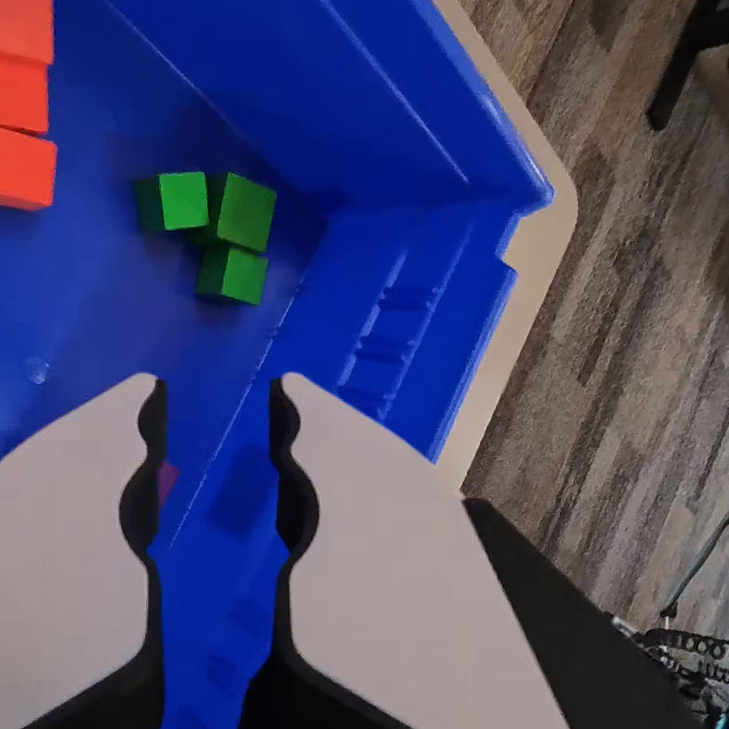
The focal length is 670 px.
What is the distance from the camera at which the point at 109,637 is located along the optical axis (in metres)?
0.07

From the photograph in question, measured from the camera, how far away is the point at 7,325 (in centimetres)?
22.3

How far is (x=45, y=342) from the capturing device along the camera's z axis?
0.766 ft

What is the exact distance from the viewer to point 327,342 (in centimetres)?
29.2

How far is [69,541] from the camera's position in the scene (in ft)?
0.26

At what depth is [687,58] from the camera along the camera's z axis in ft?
7.02

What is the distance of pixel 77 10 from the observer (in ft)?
0.77

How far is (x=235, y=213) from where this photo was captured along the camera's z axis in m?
0.26

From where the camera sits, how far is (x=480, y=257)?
0.27 metres
